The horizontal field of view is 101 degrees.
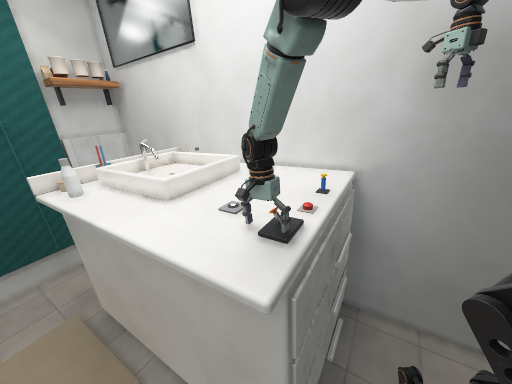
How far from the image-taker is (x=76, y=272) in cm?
186.3

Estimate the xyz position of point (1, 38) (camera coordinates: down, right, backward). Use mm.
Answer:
(-1000, -1657, -1389)

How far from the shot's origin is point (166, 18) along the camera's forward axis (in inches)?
54.97

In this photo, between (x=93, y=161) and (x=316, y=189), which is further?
(x=93, y=161)

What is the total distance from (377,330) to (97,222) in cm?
148.9

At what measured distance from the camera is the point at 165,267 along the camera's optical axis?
0.70m

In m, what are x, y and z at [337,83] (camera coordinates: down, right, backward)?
(-0.512, 0.384, -1.006)

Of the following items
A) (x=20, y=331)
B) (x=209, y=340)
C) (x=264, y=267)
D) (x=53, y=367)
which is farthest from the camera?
(x=20, y=331)

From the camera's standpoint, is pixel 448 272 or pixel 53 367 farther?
pixel 53 367

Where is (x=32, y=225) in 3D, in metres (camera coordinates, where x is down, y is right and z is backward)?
(0.256, -1.708, -1.631)

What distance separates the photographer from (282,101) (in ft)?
1.34

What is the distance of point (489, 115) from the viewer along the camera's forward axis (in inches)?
30.80

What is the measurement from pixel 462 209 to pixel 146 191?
1.37m

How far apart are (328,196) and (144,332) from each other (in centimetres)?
112.1

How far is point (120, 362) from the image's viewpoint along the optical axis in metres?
1.12

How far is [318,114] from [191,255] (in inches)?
36.61

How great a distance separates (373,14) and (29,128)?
224.2 centimetres

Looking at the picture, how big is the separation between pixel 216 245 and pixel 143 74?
175.6cm

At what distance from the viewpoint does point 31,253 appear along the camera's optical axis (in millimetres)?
1647

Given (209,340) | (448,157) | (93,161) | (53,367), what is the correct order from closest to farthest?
(209,340) → (448,157) → (53,367) → (93,161)

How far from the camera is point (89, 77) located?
1.84m

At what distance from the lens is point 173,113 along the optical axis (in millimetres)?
1663
